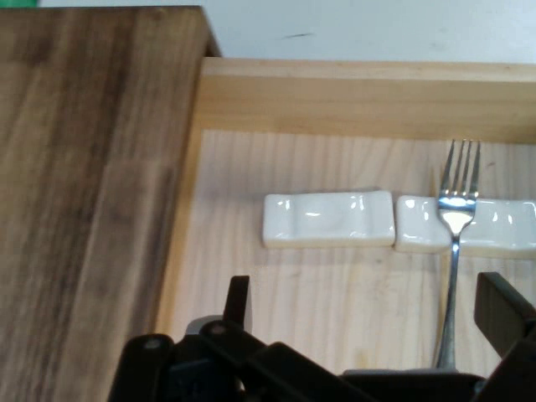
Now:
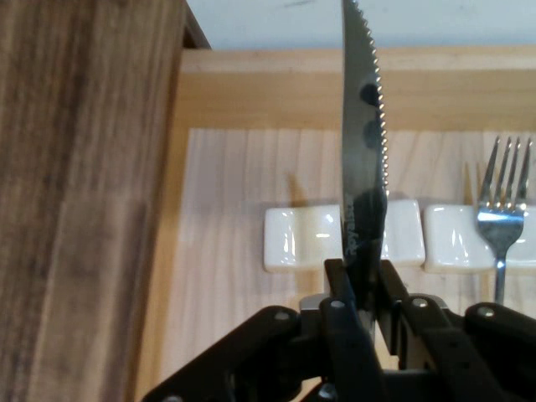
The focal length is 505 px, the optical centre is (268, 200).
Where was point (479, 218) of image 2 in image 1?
[439, 204]
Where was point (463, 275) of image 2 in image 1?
[426, 254]
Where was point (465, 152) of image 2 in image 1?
[431, 156]
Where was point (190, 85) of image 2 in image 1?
[210, 87]
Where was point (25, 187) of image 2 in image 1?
[76, 154]
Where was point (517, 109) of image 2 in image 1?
[471, 119]
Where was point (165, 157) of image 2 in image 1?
[189, 136]
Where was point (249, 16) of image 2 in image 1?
[258, 45]
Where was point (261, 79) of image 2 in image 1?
[267, 84]
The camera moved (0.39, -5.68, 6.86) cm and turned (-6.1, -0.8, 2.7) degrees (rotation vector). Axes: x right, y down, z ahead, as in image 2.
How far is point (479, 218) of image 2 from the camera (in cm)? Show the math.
In image 1: (439, 204)
Lens distortion: small
Without the rotation = (439, 204) rotated by (6.1, 0.8, -2.7) degrees = (447, 142)
Disparity in y = 142 − 218 = -76 px
Pixels from centre = 142 − 200 = -58 px
Depth = (focal length × move down − pixels from centre × move ahead) ÷ disparity = (505 × (-5.68) − (-58) × 6.86) ÷ (-76) = (-2868.4 − (-397.88)) ÷ (-76) = -2470.52 ÷ (-76) = 32.5 cm
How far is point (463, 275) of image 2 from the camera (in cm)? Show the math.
In image 1: (426, 254)
Lens distortion: small
Without the rotation = (426, 254) rotated by (6.1, 0.8, -2.7) degrees = (434, 193)
Disparity in y = 193 − 275 = -82 px
Pixels from centre = 193 − 200 = -7 px
Depth = (focal length × move down − pixels from centre × move ahead) ÷ disparity = (505 × (-5.68) − (-7) × 6.86) ÷ (-82) = (-2868.4 − (-48.02)) ÷ (-82) = -2820.38 ÷ (-82) = 34.4 cm
